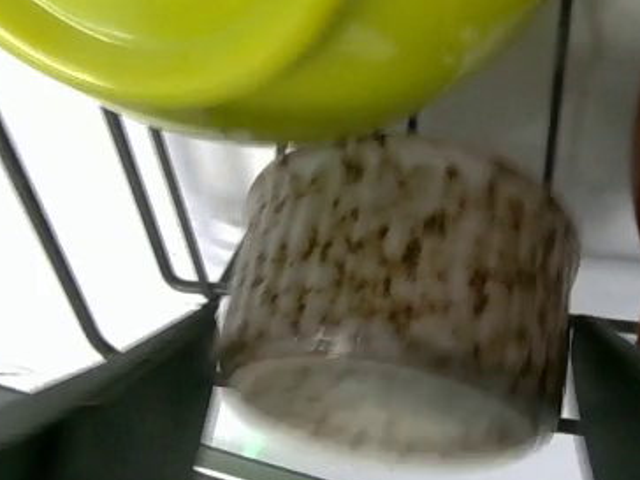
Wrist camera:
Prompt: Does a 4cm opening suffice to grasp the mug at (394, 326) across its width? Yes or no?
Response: No.

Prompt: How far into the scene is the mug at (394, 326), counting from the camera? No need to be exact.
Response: I'd estimate 11cm.

